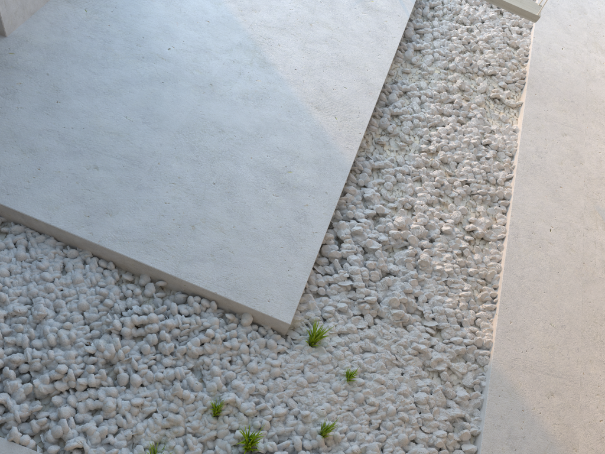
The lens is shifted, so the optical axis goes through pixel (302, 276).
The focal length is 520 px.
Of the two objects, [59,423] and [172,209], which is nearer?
[59,423]

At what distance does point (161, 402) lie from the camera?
1.76 m

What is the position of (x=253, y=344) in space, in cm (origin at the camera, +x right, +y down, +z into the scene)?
(-18, 26, 195)

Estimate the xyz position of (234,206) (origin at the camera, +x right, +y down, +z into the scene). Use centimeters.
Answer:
(-28, -29, 215)

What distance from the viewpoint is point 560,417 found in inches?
82.1

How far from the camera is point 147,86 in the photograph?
2373 millimetres

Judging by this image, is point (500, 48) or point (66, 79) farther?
point (500, 48)

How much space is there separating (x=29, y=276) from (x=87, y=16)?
140cm

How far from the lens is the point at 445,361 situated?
212cm

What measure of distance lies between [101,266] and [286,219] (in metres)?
0.75

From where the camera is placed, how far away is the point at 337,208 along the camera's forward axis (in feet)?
7.94

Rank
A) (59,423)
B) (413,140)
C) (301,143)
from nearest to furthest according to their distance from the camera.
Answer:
(59,423) < (301,143) < (413,140)

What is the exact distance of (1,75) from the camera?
2204 mm

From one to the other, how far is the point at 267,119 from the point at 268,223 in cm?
60

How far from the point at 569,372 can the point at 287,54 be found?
2043 mm

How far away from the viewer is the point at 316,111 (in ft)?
8.39

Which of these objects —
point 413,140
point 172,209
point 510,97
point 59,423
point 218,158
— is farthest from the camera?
point 510,97

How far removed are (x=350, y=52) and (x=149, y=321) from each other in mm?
1885

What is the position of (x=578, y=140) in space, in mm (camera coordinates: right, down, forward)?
(1612, -791, 3052)

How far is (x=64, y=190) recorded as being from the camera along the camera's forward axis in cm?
200

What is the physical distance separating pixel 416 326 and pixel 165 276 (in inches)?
40.6

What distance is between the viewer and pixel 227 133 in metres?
2.34
